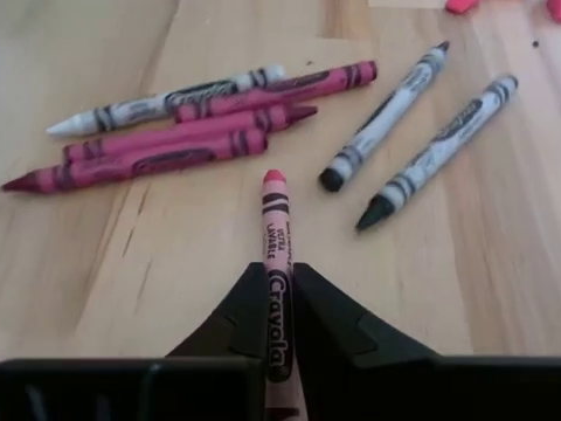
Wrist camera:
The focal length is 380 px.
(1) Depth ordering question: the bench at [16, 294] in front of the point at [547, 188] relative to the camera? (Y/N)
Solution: Y.
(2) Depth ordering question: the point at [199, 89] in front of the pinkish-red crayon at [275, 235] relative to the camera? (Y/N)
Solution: N.
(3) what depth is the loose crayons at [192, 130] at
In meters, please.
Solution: 0.132
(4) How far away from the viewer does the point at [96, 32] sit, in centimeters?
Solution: 16.8
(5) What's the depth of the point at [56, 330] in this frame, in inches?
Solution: 4.0
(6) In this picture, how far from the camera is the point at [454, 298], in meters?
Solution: 0.114
